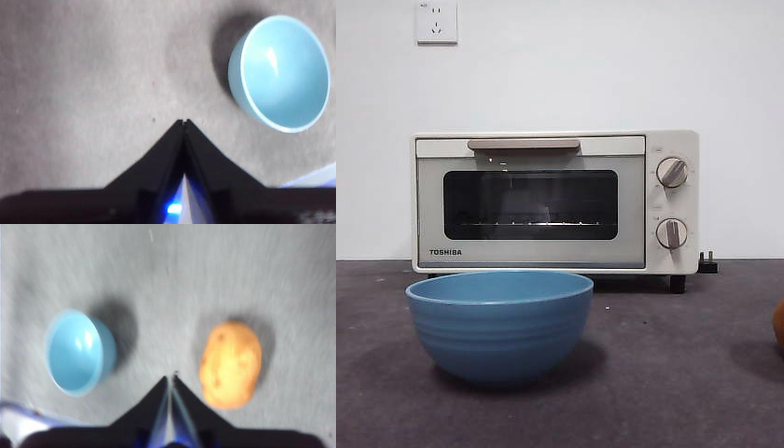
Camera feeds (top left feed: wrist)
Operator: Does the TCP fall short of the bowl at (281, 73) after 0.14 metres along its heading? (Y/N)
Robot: Y
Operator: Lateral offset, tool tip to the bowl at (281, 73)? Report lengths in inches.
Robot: 5 inches to the right
